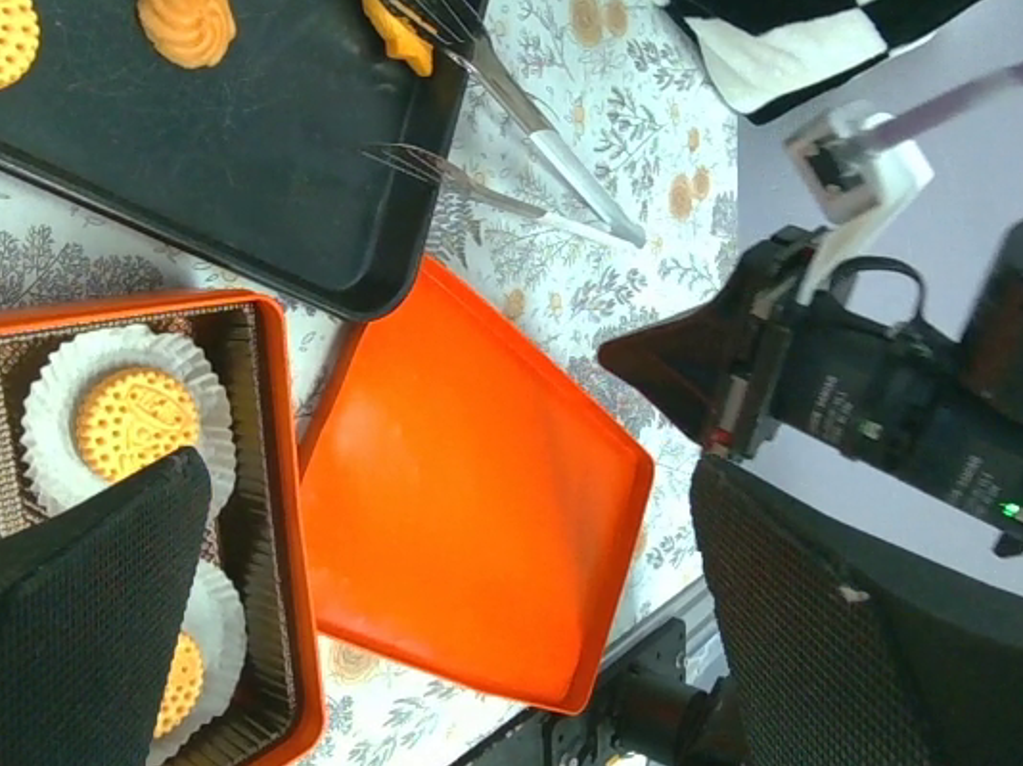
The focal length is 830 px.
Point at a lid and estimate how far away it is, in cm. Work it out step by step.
Location: (474, 472)
Edges: (415, 664), (524, 337)
Span in pixels = √((524 − 415)² + (664 − 337)²) = 345 px
True span ≈ 20.9 cm
Depth = focal length × true span ÷ span in pixels = 830 × 20.9 ÷ 345 = 50.3 cm
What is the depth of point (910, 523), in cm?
79.6
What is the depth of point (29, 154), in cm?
30.5
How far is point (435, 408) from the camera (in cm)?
48.0
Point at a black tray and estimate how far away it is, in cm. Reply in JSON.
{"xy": [207, 156], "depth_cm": 36.0}
